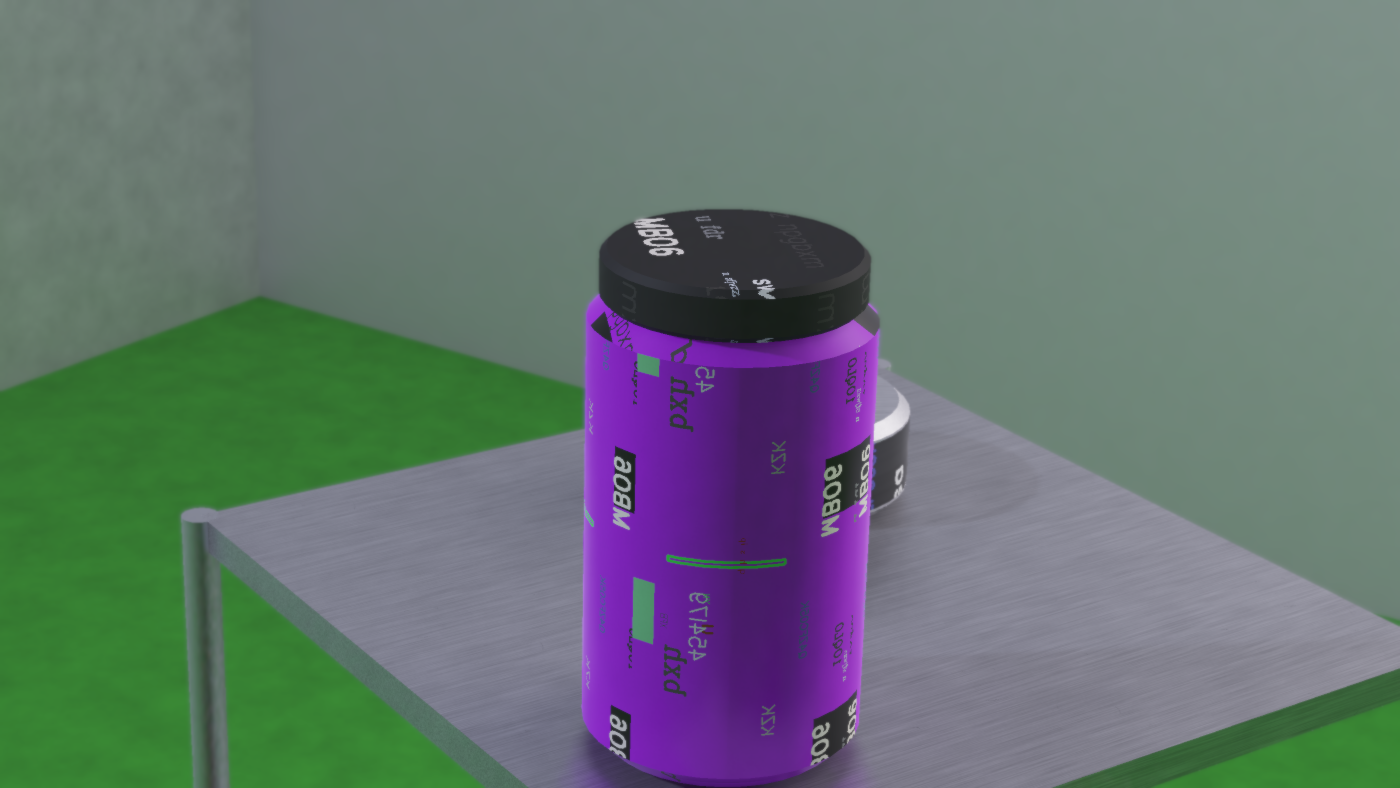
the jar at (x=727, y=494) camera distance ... 0.7 m
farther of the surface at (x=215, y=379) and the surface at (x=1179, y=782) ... The surface at (x=215, y=379)
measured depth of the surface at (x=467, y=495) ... 1.0 m
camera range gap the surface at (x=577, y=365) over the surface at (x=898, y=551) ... 3.5 m
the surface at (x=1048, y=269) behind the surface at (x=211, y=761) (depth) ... 2.9 m
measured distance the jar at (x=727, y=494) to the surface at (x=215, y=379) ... 3.7 m
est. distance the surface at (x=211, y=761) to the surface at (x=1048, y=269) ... 3.0 m
